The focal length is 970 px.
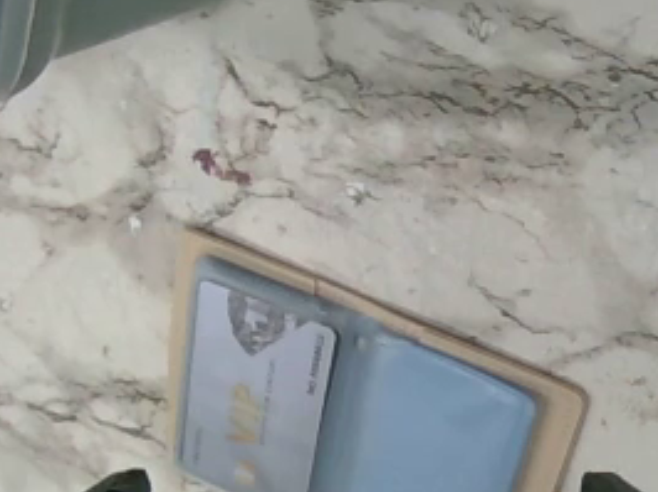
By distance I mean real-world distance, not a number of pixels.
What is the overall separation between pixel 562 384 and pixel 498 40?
4.20 inches

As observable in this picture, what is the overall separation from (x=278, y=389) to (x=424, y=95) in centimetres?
11.8

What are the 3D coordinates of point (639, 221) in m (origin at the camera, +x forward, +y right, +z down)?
(0.276, 0.089, -0.007)

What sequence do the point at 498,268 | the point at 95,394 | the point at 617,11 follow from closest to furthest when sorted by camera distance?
the point at 617,11, the point at 498,268, the point at 95,394

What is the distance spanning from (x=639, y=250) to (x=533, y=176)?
1.51 inches

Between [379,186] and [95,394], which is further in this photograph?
[95,394]

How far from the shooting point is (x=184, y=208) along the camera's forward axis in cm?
36.7

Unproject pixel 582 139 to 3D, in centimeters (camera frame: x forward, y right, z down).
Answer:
(27.9, 7.3, -3.0)

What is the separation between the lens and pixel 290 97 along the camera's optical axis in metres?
0.328

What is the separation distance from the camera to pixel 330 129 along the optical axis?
323 millimetres

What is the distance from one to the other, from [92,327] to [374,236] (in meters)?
0.148

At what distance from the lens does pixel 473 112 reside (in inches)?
11.59

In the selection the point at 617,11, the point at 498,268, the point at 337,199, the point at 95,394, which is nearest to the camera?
the point at 617,11

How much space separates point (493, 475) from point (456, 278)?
67 millimetres

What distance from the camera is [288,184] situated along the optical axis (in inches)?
13.34

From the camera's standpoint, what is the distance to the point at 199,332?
0.358 meters

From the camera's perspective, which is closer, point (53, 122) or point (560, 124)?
point (560, 124)

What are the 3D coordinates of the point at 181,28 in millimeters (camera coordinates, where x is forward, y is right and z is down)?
(344, -49, -73)

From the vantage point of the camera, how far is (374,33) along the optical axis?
0.305m

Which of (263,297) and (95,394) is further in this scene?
(95,394)

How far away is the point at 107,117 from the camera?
0.373 meters

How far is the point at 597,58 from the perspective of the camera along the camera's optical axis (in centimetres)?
27.1

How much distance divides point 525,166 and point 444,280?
48 mm
